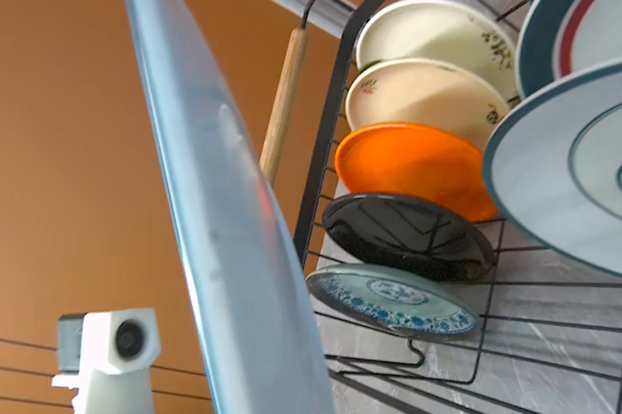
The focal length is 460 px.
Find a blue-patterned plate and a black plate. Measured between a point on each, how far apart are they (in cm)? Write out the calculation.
Blue-patterned plate: at (389, 299), depth ≈ 38.3 cm
Black plate: at (393, 231), depth ≈ 37.5 cm
Offset across the image ≈ 5.3 cm
Depth offset = 38.3 - 37.5 = 0.8 cm
Total distance = sqrt(offset across the image^2 + depth offset^2) = sqrt(5.3^2 + 0.8^2) = 5.4 cm
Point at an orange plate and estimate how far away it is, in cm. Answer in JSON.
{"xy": [393, 158], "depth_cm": 38.4}
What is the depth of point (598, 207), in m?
0.240
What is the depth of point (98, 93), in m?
0.665
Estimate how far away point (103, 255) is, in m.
0.678
